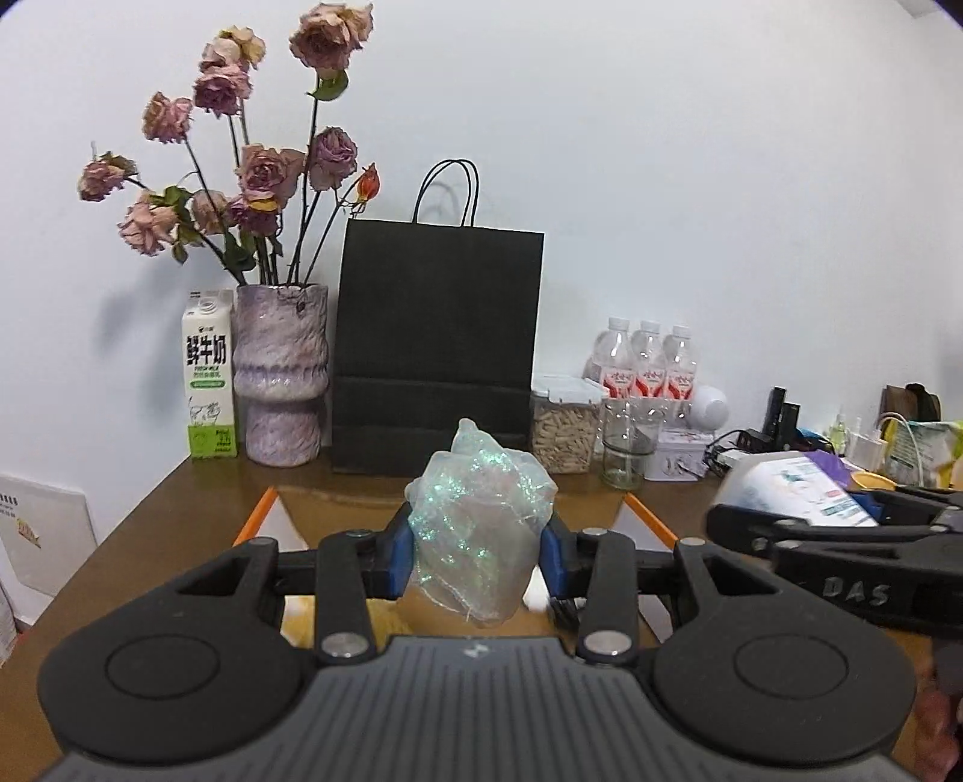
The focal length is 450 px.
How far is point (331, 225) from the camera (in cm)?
60.2
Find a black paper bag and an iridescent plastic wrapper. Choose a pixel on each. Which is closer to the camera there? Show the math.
Black paper bag: at (436, 305), depth: about 56.1 cm
Iridescent plastic wrapper: at (483, 498), depth: about 13.0 cm
Compare the depths: 13.0 < 56.1
Closer to the camera: iridescent plastic wrapper
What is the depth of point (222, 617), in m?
0.06
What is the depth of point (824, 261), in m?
0.73
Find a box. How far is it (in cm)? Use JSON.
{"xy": [205, 324], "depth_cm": 52.8}
